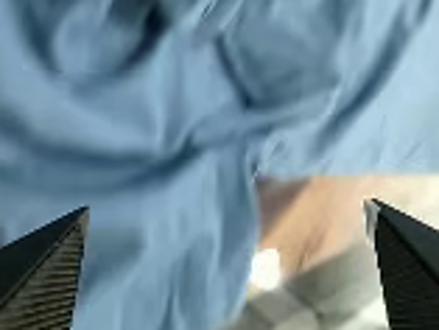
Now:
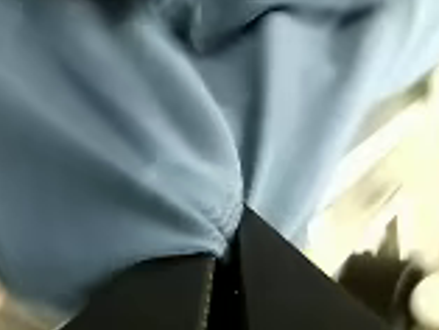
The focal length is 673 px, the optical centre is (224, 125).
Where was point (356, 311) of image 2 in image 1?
on the gripper
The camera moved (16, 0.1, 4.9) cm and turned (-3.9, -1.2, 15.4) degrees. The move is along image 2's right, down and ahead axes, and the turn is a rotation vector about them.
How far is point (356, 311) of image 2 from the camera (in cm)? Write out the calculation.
Match in image 1: it moves with the camera, so can't triangulate
Estimated depth ≈ 12.9 cm
